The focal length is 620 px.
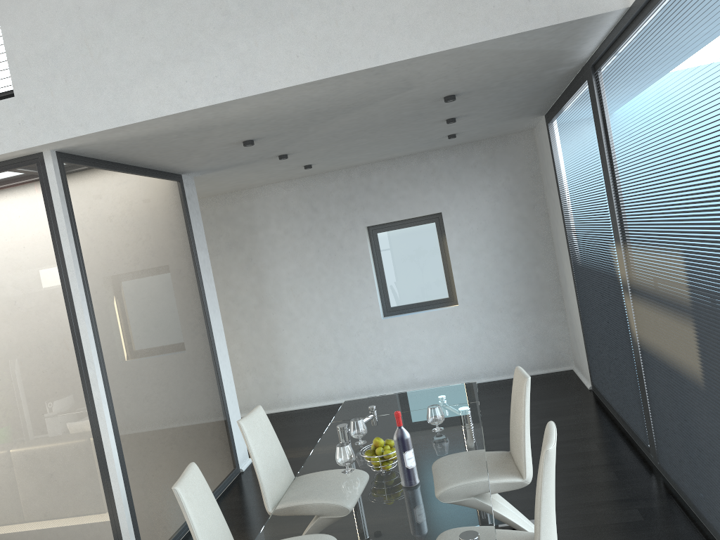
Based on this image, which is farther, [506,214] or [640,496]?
[506,214]

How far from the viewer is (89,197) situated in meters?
4.04

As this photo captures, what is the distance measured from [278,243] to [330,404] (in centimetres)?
201

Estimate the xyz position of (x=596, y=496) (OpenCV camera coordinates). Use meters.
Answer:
(1.47, 1.41, 3.87)

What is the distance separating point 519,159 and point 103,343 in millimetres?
4832

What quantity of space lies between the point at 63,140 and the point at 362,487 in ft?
8.31

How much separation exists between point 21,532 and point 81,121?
2.59 m

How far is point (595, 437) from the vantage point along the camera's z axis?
4.84 meters

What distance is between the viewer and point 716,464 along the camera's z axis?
9.75 feet

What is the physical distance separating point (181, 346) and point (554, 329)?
414 centimetres

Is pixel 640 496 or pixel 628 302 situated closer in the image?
pixel 640 496

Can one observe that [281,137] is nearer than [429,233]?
Yes

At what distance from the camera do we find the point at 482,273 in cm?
707

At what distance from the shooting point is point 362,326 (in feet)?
24.0

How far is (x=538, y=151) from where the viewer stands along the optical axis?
22.1 feet

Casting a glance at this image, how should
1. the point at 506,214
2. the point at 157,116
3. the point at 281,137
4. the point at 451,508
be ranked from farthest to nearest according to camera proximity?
the point at 506,214, the point at 281,137, the point at 157,116, the point at 451,508

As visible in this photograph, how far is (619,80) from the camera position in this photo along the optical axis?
138 inches

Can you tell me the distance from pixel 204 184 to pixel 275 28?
3287 millimetres

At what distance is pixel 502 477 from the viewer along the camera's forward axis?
3.25 metres

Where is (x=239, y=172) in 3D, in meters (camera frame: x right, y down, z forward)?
(-1.16, -0.94, 5.99)

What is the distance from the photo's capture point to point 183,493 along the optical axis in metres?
2.59

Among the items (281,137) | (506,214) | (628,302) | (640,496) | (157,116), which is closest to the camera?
(157,116)

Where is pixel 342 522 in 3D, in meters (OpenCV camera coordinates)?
(-0.07, 1.00, 2.47)
